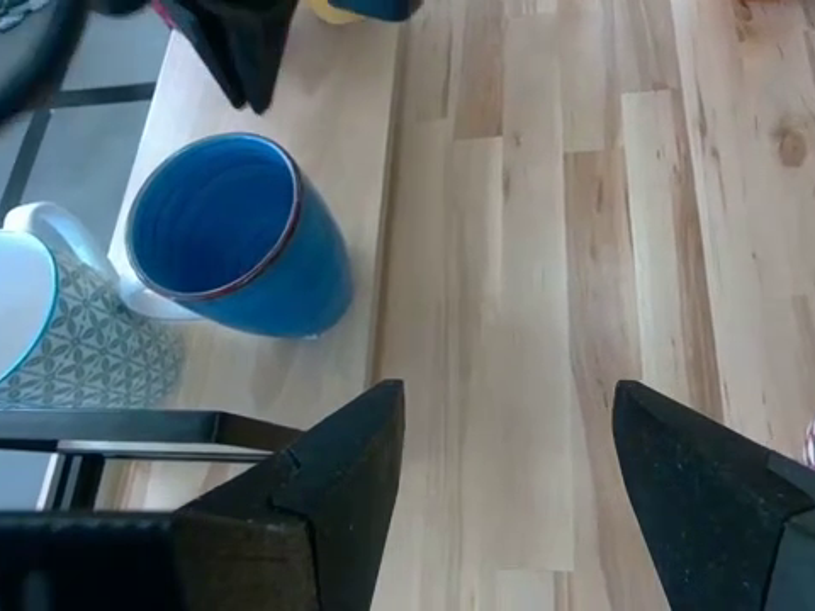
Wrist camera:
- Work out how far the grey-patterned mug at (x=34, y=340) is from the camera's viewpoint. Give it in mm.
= 239
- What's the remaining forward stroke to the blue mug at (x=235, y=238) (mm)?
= 194
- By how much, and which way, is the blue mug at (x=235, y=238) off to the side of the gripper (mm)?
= left by 136
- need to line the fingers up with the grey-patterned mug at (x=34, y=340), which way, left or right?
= left
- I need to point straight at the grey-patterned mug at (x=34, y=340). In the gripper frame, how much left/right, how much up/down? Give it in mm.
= left by 200 / down by 38
